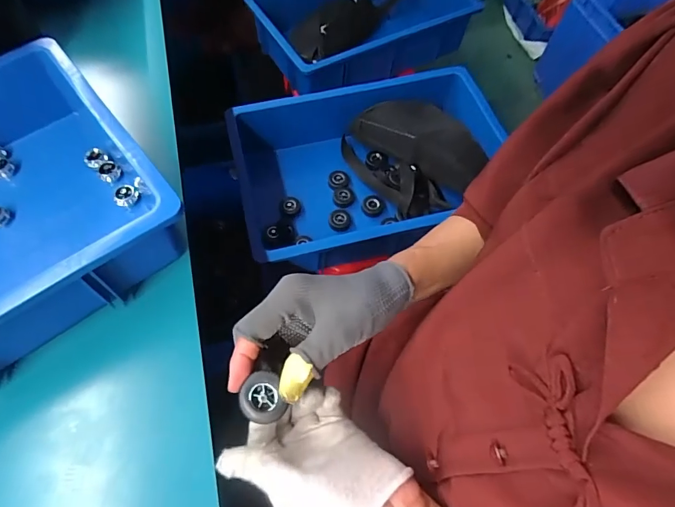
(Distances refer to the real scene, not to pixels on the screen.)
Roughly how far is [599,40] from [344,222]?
1.264m

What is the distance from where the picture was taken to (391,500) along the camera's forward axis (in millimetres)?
272

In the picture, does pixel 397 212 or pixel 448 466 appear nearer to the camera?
pixel 448 466

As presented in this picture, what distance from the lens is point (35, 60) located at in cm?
42.7

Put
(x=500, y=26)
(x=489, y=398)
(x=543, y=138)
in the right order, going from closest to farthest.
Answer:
(x=489, y=398)
(x=543, y=138)
(x=500, y=26)

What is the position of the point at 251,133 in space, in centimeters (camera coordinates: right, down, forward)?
(-15.9, -22.0, 74.1)

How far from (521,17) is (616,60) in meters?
1.841

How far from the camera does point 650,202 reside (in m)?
0.171

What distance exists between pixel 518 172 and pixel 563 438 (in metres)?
0.213

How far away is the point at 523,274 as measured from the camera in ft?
0.861

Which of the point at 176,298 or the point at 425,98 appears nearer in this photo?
the point at 176,298

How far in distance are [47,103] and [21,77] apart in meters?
0.038

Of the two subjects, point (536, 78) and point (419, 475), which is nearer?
point (419, 475)

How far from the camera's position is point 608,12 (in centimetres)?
136.6

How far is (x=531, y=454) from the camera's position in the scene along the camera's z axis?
229 millimetres

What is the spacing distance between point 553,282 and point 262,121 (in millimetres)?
606

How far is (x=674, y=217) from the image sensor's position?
0.166 meters

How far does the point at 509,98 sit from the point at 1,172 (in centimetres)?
160.6

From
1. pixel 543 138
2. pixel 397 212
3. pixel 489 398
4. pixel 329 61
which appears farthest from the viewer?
pixel 329 61

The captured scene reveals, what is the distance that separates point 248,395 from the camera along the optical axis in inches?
11.90

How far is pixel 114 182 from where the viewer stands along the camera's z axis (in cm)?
44.9

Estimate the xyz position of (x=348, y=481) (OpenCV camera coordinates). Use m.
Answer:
(0.006, 0.151, 0.275)

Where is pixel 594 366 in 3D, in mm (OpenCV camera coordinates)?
(121, 54, 208)
